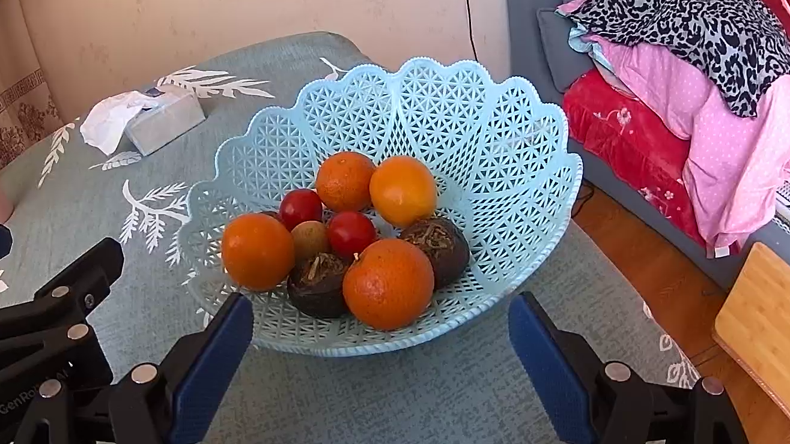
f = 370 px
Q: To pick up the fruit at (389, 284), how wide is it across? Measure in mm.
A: 34 millimeters
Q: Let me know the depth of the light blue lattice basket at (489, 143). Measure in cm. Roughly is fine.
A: 23 centimeters
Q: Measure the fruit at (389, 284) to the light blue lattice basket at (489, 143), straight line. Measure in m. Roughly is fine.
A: 0.13 meters
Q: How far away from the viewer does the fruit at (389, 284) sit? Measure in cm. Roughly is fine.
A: 14 centimeters
